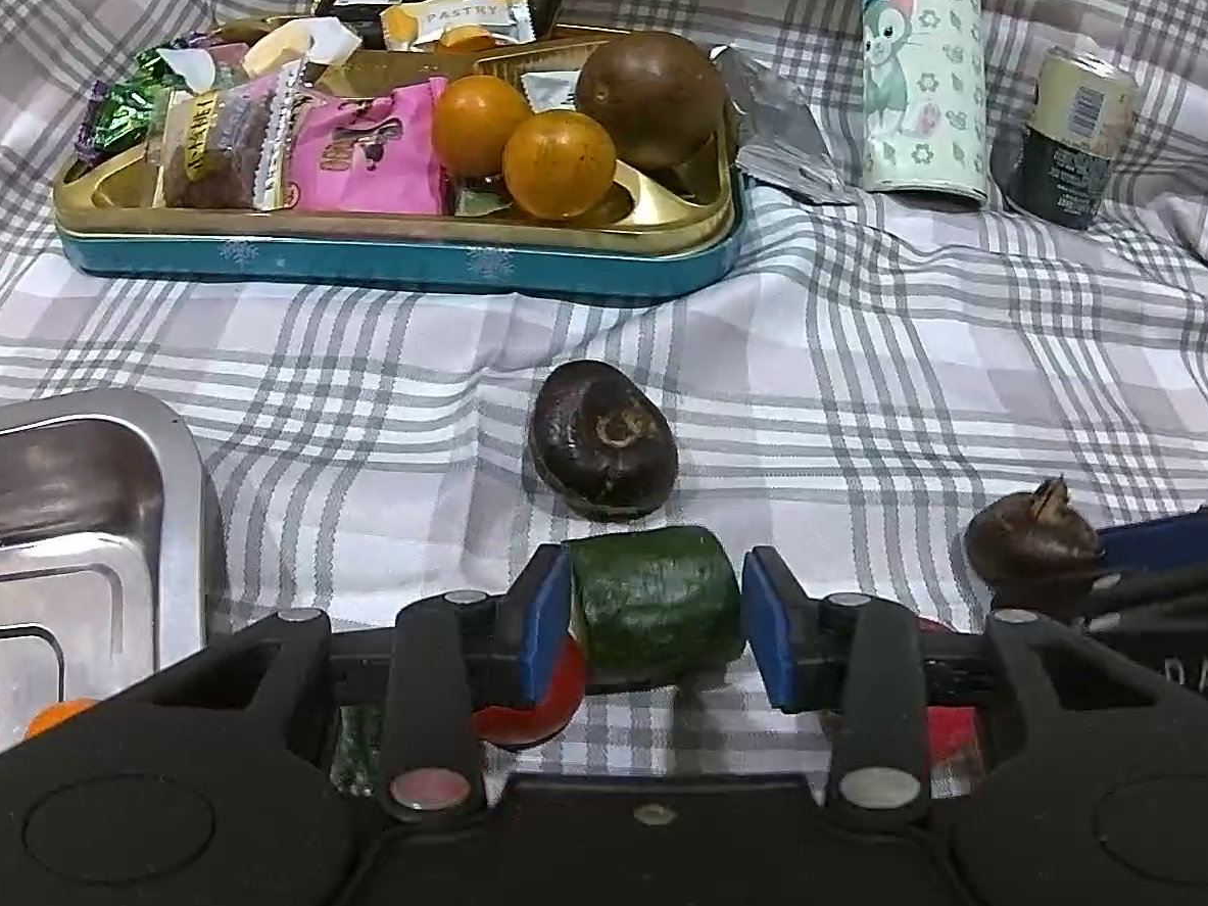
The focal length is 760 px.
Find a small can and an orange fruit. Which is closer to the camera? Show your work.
Small can: pixel (1084, 95), depth: about 32.7 cm
Orange fruit: pixel (557, 155), depth: about 23.8 cm
Comparison: 23.8 < 32.7
Closer to the camera: orange fruit
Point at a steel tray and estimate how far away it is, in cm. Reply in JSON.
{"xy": [17, 557], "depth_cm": 16.6}
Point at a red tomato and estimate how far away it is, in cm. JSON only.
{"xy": [505, 727], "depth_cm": 14.7}
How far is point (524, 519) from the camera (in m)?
0.209
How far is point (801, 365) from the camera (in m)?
0.267
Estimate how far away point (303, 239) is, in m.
0.250
